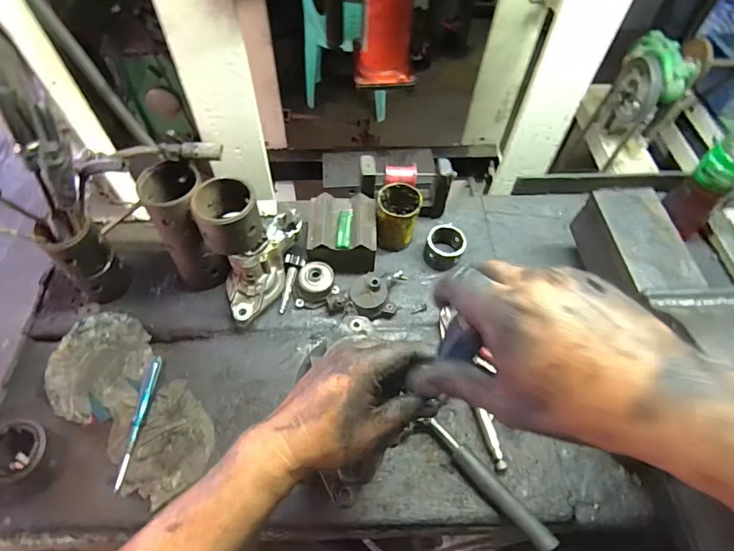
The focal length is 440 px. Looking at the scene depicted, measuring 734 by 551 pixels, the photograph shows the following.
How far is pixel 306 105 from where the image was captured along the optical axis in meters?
2.339

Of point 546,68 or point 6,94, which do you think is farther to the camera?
point 546,68

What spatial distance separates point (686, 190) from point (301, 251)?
701 mm

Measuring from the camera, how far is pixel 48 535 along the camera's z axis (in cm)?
60.4

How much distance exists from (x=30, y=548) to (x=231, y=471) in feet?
1.696

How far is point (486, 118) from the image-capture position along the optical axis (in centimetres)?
125.7

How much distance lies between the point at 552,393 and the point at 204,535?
0.840 feet

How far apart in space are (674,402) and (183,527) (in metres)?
0.314

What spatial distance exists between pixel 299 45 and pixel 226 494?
219.9cm

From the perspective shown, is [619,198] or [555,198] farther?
[555,198]

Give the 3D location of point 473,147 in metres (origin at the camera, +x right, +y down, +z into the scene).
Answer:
(0.315, -0.384, 1.308)

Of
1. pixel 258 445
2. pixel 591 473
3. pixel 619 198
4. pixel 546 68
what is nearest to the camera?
pixel 258 445

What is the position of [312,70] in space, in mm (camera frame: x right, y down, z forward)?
(-285, -1060, 2202)

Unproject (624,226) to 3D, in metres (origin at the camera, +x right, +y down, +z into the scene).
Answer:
(0.396, -0.078, 0.697)

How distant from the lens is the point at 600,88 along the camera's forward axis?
1.188 m

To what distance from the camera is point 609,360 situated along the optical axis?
22.1 cm

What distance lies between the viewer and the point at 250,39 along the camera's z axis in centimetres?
97.7

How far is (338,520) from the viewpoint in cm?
61.6

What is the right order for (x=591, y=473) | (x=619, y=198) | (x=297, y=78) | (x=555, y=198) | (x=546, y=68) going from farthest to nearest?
(x=297, y=78)
(x=555, y=198)
(x=546, y=68)
(x=619, y=198)
(x=591, y=473)

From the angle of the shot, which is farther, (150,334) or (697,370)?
(150,334)

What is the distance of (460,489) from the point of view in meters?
0.634

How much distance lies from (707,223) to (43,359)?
124.9 cm

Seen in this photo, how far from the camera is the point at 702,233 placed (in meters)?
0.886
